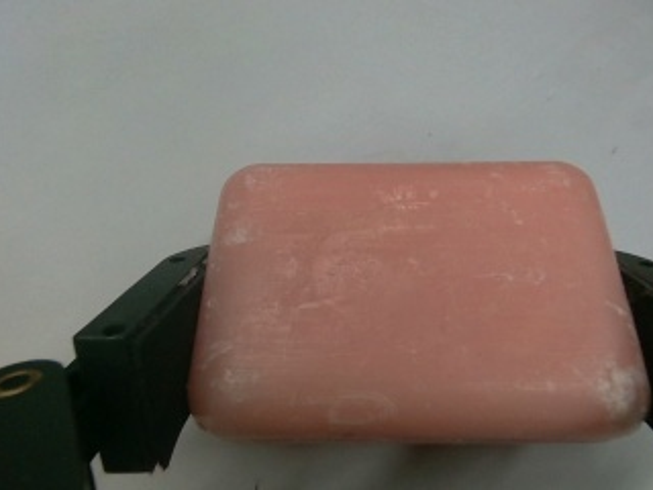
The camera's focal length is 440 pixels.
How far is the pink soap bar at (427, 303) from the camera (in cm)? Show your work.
True size ≈ 7.1 cm
Opposite edges: (203, 303), (625, 303)
Size in pixels = 625 − 203 = 422 px
Depth = focal length × true size / size in pixels = 440 × 7.1 / 422 = 7.4 cm
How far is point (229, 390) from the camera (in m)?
0.068
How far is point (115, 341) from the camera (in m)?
0.061
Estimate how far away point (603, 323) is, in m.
0.071
